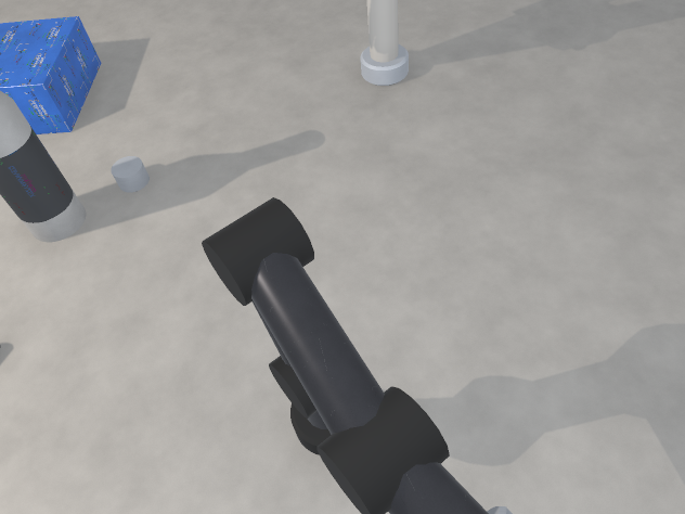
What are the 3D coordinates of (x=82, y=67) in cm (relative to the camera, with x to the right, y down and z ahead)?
(-44.0, -32.1, 97.7)

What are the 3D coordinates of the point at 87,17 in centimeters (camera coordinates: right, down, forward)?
(-51.0, -47.7, 115.2)

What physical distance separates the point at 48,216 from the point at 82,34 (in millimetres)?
406

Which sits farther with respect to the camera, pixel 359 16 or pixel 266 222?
pixel 359 16

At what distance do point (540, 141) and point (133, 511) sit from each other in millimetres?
685

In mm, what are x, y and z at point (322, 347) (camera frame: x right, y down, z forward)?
(-13, 58, 372)

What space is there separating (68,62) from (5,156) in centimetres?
33.3

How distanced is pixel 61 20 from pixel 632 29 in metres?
0.956

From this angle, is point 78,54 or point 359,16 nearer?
point 78,54

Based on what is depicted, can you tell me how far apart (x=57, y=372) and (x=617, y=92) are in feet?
2.810

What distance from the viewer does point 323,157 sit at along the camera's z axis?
0.839 metres

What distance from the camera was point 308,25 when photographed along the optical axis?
1060 millimetres

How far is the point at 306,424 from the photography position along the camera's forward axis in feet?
1.834

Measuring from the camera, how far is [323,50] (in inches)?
39.64

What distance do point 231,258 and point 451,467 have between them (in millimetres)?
316

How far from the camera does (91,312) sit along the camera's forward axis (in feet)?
2.320

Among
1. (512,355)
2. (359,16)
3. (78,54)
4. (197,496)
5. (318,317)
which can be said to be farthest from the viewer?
(359,16)

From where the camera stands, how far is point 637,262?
0.680 metres

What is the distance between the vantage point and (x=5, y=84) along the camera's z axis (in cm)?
86.7

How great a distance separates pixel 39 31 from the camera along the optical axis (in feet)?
3.125

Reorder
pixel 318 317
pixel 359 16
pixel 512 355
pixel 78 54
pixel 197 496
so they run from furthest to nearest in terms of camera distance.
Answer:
pixel 359 16, pixel 78 54, pixel 512 355, pixel 197 496, pixel 318 317

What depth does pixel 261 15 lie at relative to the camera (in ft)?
3.597

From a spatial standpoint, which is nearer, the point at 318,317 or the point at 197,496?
the point at 318,317
